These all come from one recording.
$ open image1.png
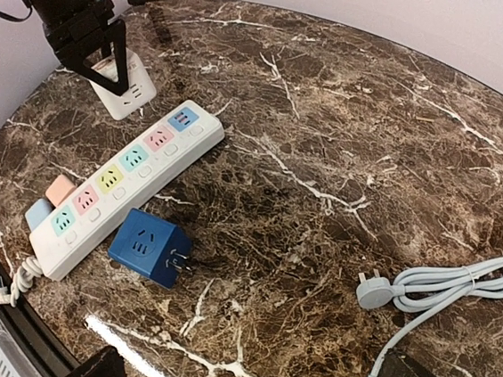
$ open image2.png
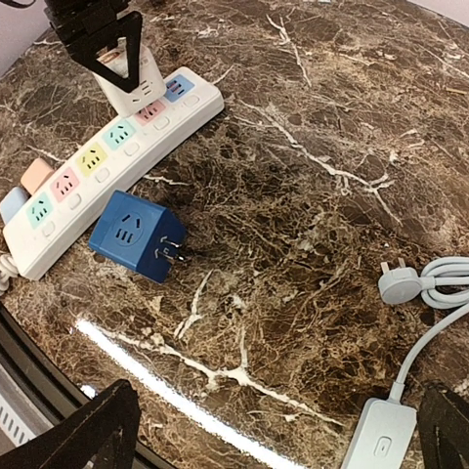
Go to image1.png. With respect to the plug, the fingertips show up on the left side of the frame.
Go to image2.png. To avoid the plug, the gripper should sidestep right.
